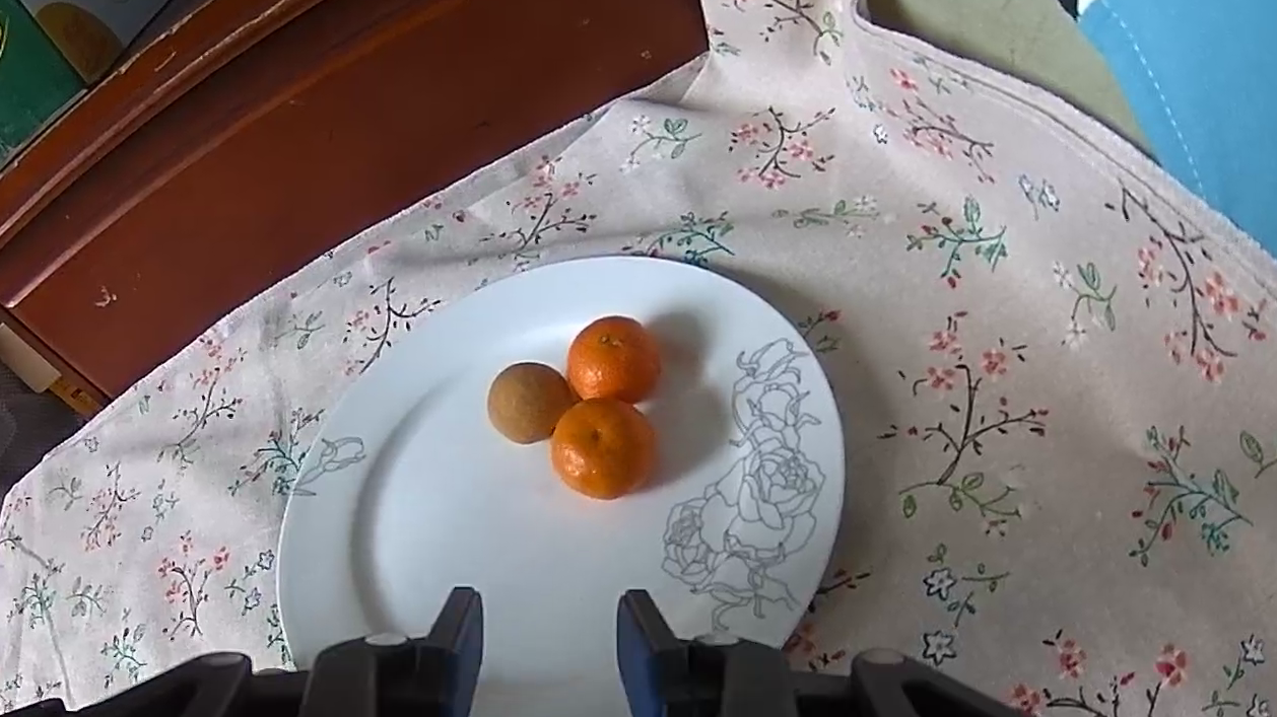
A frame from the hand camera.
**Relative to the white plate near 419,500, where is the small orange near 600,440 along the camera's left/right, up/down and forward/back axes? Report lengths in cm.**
right: 6.4 cm, up: 2.3 cm, back: 4.6 cm

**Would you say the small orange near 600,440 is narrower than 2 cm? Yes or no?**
no

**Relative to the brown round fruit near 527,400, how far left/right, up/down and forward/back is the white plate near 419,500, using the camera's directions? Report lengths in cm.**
left: 4.0 cm, down: 3.7 cm, forward: 1.7 cm

